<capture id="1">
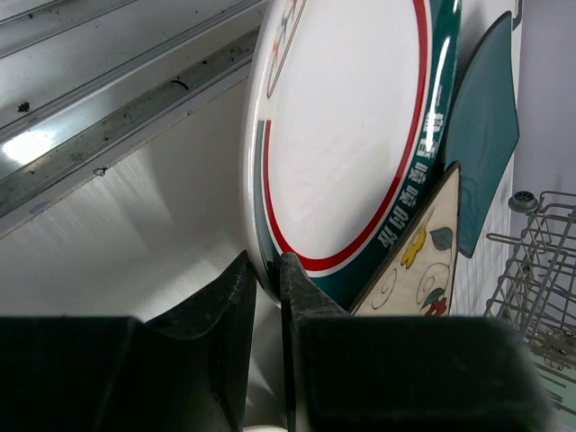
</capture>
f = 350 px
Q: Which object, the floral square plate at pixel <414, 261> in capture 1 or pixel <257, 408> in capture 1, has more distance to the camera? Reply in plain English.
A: The floral square plate at pixel <414, 261> in capture 1 sits farther back.
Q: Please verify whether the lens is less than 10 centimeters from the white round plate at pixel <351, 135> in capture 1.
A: Nope
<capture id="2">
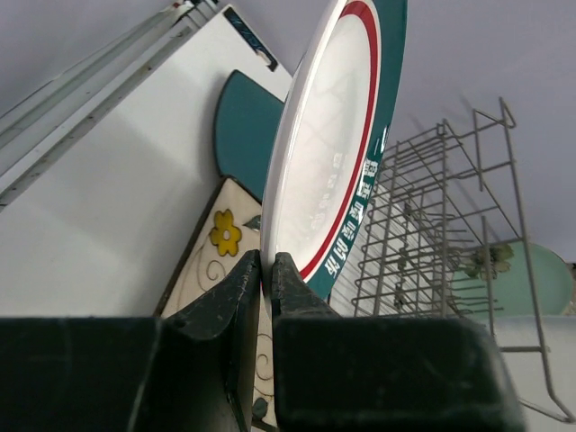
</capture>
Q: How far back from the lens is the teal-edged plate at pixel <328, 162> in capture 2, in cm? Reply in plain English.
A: Close to 21.8 centimeters.
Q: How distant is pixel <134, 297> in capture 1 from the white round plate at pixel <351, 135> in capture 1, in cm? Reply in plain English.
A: Around 13.2 centimeters, point to point.
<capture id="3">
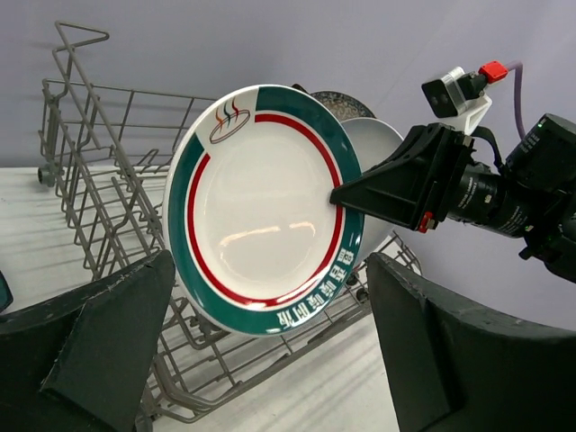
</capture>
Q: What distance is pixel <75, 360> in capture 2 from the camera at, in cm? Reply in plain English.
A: It's 3.1 centimeters away.
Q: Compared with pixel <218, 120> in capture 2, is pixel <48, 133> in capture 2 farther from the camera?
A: Nope
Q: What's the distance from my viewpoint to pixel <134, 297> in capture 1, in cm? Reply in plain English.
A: 13.0 centimeters from the camera.
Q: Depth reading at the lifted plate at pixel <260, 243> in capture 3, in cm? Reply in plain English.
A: The depth is 30.5 centimeters.
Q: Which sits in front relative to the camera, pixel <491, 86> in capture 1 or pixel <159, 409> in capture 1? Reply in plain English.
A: Pixel <159, 409> in capture 1 is nearer.
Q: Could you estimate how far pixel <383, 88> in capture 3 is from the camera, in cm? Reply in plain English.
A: Roughly 94.2 centimeters from the viewpoint.
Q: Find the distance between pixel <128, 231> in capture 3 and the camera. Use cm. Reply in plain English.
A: About 52.8 centimeters.
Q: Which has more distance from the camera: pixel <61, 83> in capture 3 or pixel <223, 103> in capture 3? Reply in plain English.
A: Pixel <61, 83> in capture 3, I'd say.
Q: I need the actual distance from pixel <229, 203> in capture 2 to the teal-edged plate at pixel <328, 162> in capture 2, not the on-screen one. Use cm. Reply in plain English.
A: It comes to 17.8 centimeters.
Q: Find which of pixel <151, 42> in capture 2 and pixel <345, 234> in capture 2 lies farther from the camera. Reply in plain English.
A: That would be pixel <151, 42> in capture 2.
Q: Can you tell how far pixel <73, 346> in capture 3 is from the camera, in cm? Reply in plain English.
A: It's 8.0 centimeters away.
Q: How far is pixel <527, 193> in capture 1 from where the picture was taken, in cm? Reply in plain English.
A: Looks like 50.1 centimeters.
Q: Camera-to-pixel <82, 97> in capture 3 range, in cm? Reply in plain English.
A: 51.0 centimeters from the camera.
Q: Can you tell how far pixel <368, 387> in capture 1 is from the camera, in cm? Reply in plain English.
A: Pixel <368, 387> in capture 1 sits about 3.0 centimeters away.
